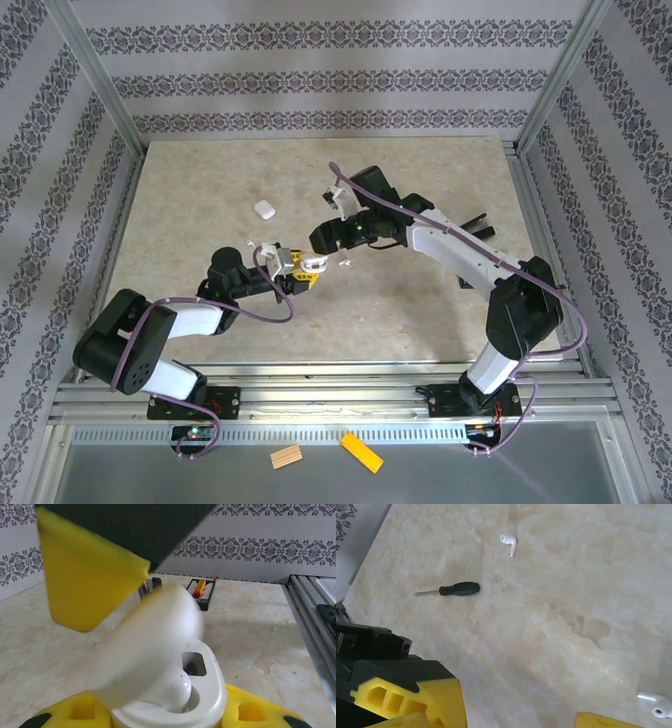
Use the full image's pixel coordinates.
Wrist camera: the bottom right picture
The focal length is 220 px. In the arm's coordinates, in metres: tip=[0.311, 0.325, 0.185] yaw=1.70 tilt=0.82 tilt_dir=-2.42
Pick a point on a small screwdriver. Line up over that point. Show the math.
Small screwdriver: at (452, 589)
Spot straight below the gripper: (583, 699)
Offset right in the image ≈ -0.174 m
Offset up in the image ≈ 0.159 m
Image right, in the arm's axes = (cos(yaw), sin(yaw)) = (cos(1.70), sin(1.70)) = (-0.129, 0.992)
Image up, in the arm's axes = (-sin(yaw), cos(yaw)) = (-0.992, -0.129)
Move = offset right · image right + offset up · image up = -0.174 · (-0.129, 0.992) + 0.159 · (-0.992, -0.129) = (-0.135, -0.193) m
New position = tip + move = (0.311, 0.325) + (-0.135, -0.193) = (0.176, 0.132) m
Distance to move = √((-0.135)² + (-0.193)²) = 0.236 m
Lined up already (within 0.02 m)? 0.236 ≥ 0.02, so no
